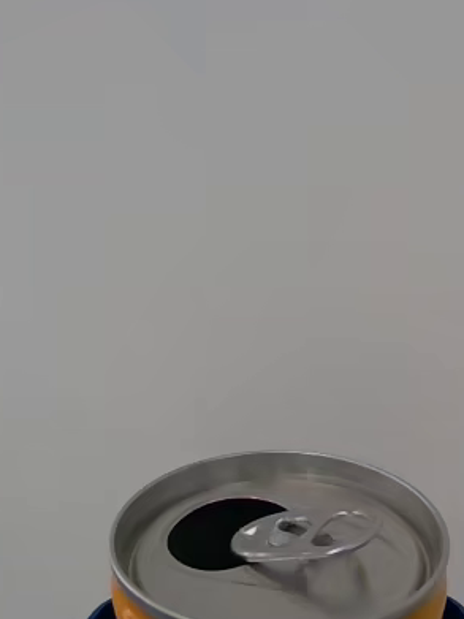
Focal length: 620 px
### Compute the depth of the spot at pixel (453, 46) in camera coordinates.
288 millimetres

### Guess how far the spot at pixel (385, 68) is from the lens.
303 millimetres

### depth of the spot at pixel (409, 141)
299 millimetres

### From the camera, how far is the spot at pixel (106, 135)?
383 millimetres

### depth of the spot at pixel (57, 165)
402 millimetres

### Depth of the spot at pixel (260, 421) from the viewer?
350 millimetres

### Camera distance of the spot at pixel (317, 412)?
332 millimetres

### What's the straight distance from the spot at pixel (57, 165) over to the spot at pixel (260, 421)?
201 millimetres

